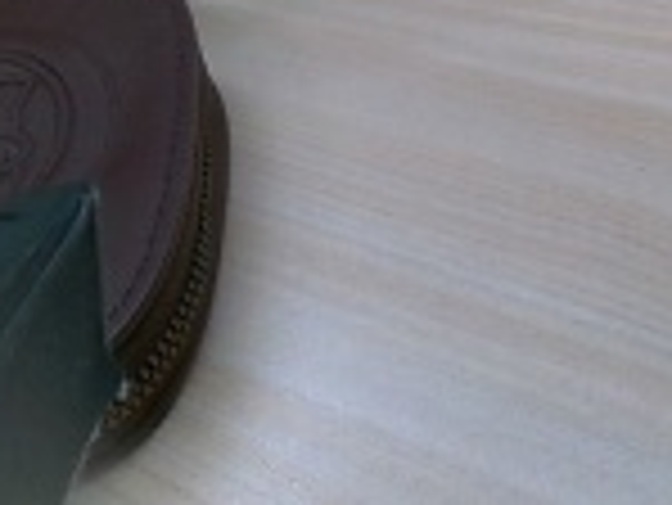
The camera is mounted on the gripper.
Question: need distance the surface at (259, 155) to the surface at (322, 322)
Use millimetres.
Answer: 42 millimetres

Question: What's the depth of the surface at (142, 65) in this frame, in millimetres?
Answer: 184 millimetres

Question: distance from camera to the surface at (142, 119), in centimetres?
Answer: 17.6 centimetres

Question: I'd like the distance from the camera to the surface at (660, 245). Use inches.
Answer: 6.9 inches

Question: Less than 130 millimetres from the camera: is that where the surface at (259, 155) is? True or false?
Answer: false

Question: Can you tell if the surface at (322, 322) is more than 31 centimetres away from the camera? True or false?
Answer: false

